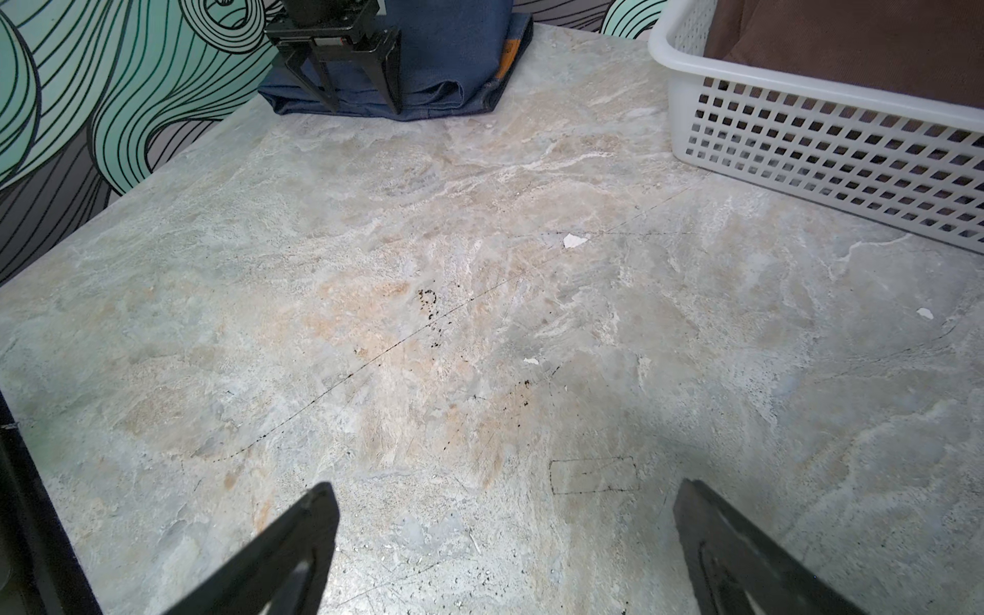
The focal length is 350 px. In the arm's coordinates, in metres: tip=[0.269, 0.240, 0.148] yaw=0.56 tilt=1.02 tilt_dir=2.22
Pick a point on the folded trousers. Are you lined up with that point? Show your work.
Folded trousers: pixel (451, 69)
Where the gripper would land if lowered vertically: (529, 520)
Gap right in the picture ~ -0.076 m
Gap up in the picture ~ 0.432 m
Picture right, in the arm's axes = (cos(yaw), sin(yaw)) = (cos(0.56), sin(0.56)) = (0.847, 0.531)
Picture up, in the arm's axes = (-sin(yaw), cos(yaw)) = (-0.531, 0.847)
Move = gap right * picture right + gap up * picture up = -0.076 * (0.847, 0.531) + 0.432 * (-0.531, 0.847) = (-0.294, 0.326) m
Target = tip + move = (0.269, 0.240) + (-0.294, 0.326) = (-0.025, 0.566) m
Length of the move = sqrt((-0.294)**2 + 0.326**2) = 0.439 m
Lined up (within 0.02 m)? 0.439 >= 0.02, so no
